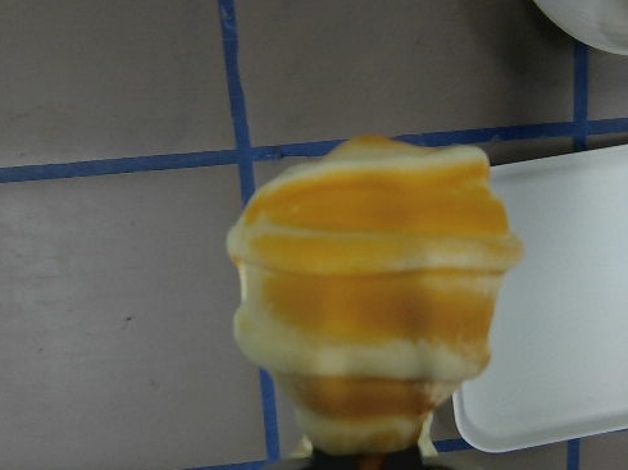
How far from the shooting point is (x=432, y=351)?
0.129 meters

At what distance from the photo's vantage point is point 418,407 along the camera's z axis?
131 mm

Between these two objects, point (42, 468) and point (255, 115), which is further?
point (42, 468)

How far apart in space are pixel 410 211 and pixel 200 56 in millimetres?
294

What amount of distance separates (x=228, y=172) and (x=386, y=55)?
133 millimetres

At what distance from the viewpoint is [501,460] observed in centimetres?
47.2

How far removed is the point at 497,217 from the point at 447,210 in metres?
0.011

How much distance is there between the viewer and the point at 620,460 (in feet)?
1.577

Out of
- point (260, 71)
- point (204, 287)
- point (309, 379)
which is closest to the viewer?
point (309, 379)

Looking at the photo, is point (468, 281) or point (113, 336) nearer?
point (468, 281)

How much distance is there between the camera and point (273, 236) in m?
0.133

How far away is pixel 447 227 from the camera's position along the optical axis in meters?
0.130

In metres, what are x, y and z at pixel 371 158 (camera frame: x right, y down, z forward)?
(0.013, -0.018, 0.138)

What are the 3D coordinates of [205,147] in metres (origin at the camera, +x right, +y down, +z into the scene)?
(-0.073, -0.059, 0.400)

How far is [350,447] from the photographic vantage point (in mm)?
128

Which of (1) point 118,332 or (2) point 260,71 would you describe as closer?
(2) point 260,71

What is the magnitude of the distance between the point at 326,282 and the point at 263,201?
2.7 cm

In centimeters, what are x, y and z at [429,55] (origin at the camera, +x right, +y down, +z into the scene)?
(7.8, -12.1, 39.6)

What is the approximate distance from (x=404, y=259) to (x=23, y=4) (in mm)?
351

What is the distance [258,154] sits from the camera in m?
0.403

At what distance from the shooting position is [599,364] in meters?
0.457

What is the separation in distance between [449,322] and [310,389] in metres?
0.033

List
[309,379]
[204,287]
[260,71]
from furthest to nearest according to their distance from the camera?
1. [204,287]
2. [260,71]
3. [309,379]
